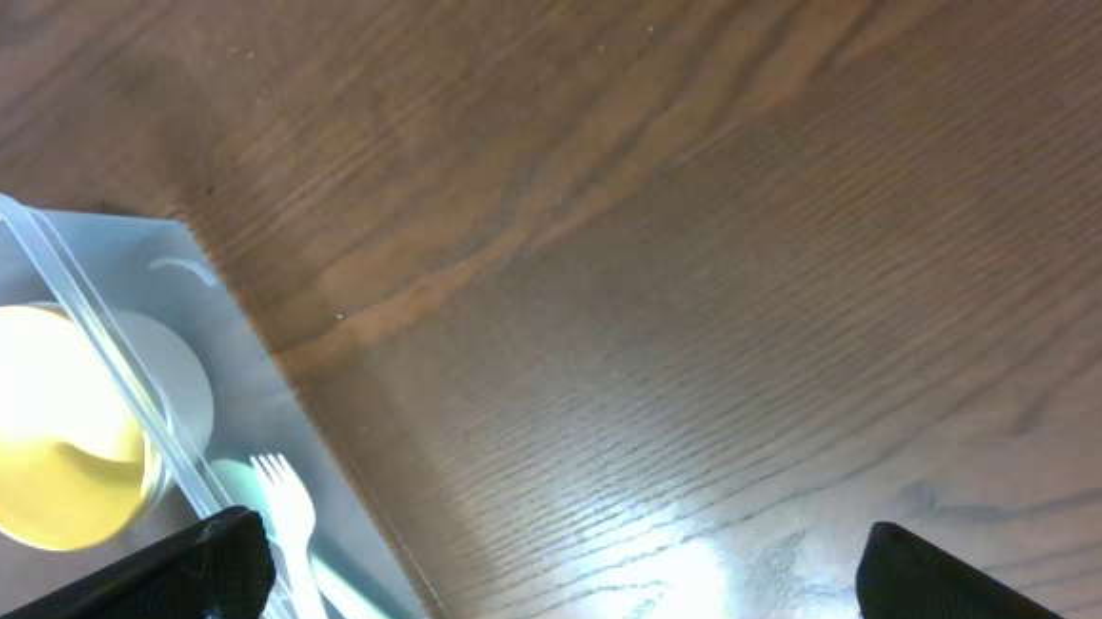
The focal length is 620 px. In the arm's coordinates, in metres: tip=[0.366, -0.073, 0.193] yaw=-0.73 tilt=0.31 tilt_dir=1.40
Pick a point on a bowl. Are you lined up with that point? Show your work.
Bowl: at (39, 448)
Where the gripper would land: (630, 344)
Offset right in the image ≈ -0.298 m
Offset up in the image ≈ -0.059 m
Image right, in the arm's axes = (cos(yaw), sin(yaw)) = (cos(-0.73), sin(-0.73)) = (0.745, -0.667)
Image up, in the arm's axes = (-sin(yaw), cos(yaw)) = (0.667, 0.745)
Move = offset right × image right + offset up × image up = -0.298 × (0.745, -0.667) + (-0.059) × (0.667, 0.745) = (-0.261, 0.155) m
New position = tip + move = (0.366, -0.073) + (-0.261, 0.155) = (0.105, 0.082) m
Distance to move = √((-0.261)² + 0.155²) = 0.304 m
Lined up (within 0.02 m)? 0.304 ≥ 0.02, so no
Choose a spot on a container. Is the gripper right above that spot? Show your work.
Container: at (351, 505)
Where the gripper would land: (630, 344)
Offset right in the image ≈ -0.150 m
Offset up in the image ≈ -0.096 m
Image right, in the arm's axes = (cos(yaw), sin(yaw)) = (cos(-0.73), sin(-0.73)) = (0.745, -0.667)
Image up, in the arm's axes = (-sin(yaw), cos(yaw)) = (0.667, 0.745)
Move = offset right × image right + offset up × image up = -0.150 × (0.745, -0.667) + (-0.096) × (0.667, 0.745) = (-0.176, 0.029) m
New position = tip + move = (0.366, -0.073) + (-0.176, 0.029) = (0.190, -0.044) m
Distance to move = √((-0.176)² + 0.029²) = 0.178 m
Lined up (within 0.02 m)? 0.178 ≥ 0.02, so no
